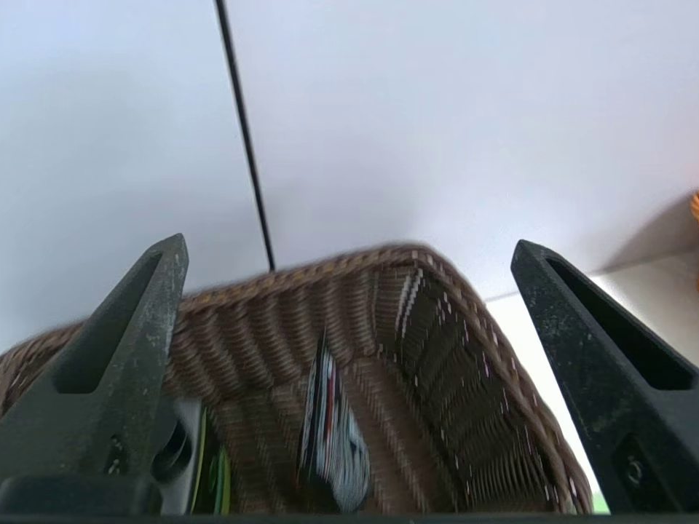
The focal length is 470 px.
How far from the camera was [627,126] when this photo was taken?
33.1 centimetres

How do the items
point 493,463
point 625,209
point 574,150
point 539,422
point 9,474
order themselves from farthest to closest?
point 625,209 > point 574,150 > point 493,463 > point 539,422 > point 9,474

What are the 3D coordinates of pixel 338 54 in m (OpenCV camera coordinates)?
(-0.006, -0.101, 0.229)

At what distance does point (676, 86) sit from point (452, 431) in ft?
0.88

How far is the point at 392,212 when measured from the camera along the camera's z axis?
0.31 meters

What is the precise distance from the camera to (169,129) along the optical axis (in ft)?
0.74

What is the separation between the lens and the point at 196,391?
337 millimetres

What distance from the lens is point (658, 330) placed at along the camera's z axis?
0.41 metres

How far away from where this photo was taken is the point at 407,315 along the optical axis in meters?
0.34

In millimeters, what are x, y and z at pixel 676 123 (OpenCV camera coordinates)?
(228, -97, 345)

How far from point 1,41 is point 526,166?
0.982 feet

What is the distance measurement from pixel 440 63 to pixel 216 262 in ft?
0.57

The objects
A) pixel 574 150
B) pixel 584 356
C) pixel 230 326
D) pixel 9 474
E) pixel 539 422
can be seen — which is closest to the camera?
pixel 9 474

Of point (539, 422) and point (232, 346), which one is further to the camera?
point (232, 346)

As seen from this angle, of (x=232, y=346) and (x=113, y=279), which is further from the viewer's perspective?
(x=232, y=346)

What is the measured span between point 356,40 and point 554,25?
0.366 feet

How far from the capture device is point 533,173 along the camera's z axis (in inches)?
13.16

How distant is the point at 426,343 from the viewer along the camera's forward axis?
0.34m

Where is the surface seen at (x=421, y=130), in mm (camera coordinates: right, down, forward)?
(41, -76, 275)

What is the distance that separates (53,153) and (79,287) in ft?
0.31

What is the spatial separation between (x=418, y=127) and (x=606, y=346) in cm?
20.6

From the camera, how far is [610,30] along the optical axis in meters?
0.27

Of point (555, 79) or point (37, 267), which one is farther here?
point (555, 79)
